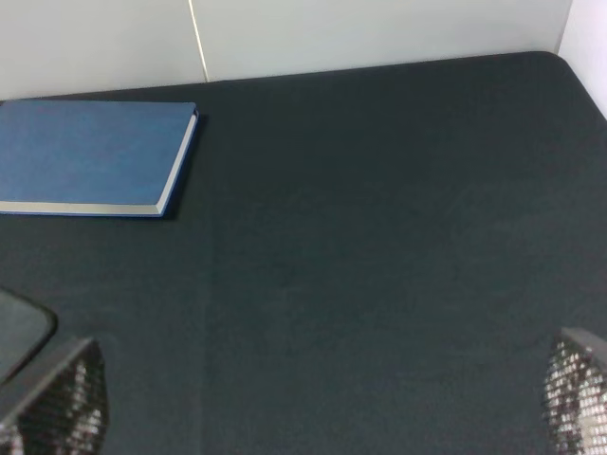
What distance is the spot at x=508, y=148 from the camera at in cm? Digits only.
53.5
Based on this photo, what's the distance between the spot at x=142, y=170 and the spot at x=80, y=181 in cm? Digits only.
5.5
How far off is the spot at x=364, y=101 from whoever took this picture in cm? Digits only.
59.7
the spot at x=142, y=170 or the spot at x=307, y=372 nearer to camera
spot at x=307, y=372
